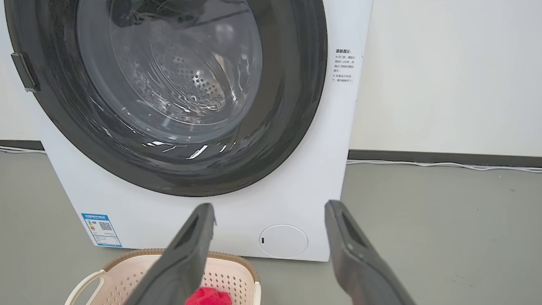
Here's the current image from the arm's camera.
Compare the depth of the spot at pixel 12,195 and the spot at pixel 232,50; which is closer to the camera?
The spot at pixel 232,50.

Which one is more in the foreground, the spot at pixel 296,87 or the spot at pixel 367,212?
The spot at pixel 296,87.

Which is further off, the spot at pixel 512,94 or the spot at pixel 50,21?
The spot at pixel 512,94.

